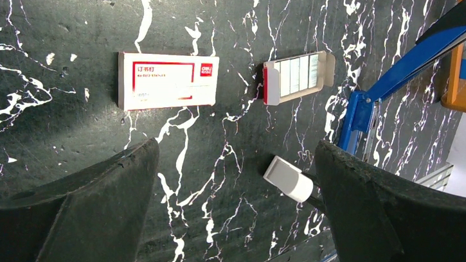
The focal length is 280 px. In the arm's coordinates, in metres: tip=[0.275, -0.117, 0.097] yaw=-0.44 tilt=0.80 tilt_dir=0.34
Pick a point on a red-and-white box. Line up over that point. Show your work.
Red-and-white box: at (169, 79)
Going straight down, the gripper lands at: (180, 109)
Offset right in the image ≈ -0.006 m
Offset up in the image ≈ 0.023 m
Image right, in the arm's axes = (cos(yaw), sin(yaw)) = (cos(-0.44), sin(-0.44)) = (0.905, -0.426)
Image up, in the arm's axes = (-sin(yaw), cos(yaw)) = (0.426, 0.905)
Move = offset right × image right + offset up × image up = -0.006 × (0.905, -0.426) + 0.023 × (0.426, 0.905) = (0.004, 0.023) m
New position = tip + move = (0.275, -0.117) + (0.004, 0.023) = (0.279, -0.094) m
Distance to move = √(0.004² + 0.023²) = 0.023 m
Lined up before moving (within 0.02 m)? 0.023 ≥ 0.02, so no
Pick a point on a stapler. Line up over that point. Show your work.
Stapler: at (423, 47)
Going straight down, the gripper lands at: (180, 109)
Offset right in the image ≈ 0.249 m
Offset up in the image ≈ 0.032 m
Image right, in the arm's axes = (cos(yaw), sin(yaw)) = (cos(-0.44), sin(-0.44)) = (0.905, -0.426)
Image up, in the arm's axes = (-sin(yaw), cos(yaw)) = (0.426, 0.905)
Move = offset right × image right + offset up × image up = 0.249 × (0.905, -0.426) + 0.032 × (0.426, 0.905) = (0.239, -0.077) m
New position = tip + move = (0.275, -0.117) + (0.239, -0.077) = (0.514, -0.194) m
Distance to move = √(0.239² + (-0.077)²) = 0.251 m
Lined up before moving (within 0.02 m)? 0.251 ≥ 0.02, so no
